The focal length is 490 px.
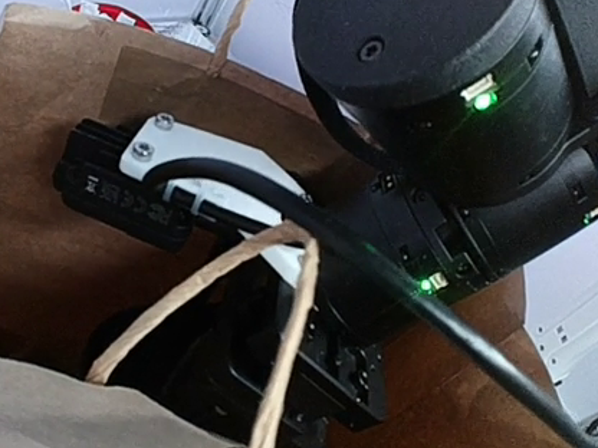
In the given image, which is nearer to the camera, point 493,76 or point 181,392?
point 493,76

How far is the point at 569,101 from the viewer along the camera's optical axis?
0.338ft

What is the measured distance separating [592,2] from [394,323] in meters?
0.12

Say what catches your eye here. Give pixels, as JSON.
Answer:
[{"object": "red cup", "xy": [109, 10]}]

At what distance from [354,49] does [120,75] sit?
11.4 cm

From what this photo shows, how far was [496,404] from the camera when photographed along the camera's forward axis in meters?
0.19

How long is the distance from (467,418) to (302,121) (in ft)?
0.49

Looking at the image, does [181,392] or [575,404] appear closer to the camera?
[181,392]

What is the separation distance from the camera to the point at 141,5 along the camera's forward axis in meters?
0.74

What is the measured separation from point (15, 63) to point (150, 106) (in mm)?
57

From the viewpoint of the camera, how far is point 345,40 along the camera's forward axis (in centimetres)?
9.5

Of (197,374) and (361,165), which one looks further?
(361,165)

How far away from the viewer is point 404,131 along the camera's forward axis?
0.10 meters

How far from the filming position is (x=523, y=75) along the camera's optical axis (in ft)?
0.28

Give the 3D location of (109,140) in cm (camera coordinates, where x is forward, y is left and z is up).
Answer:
(15.1, 6.2, 2.8)

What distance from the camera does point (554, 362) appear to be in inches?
16.63

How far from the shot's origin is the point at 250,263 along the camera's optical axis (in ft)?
0.56

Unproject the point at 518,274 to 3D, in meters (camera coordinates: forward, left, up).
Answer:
(0.208, -0.101, -0.023)
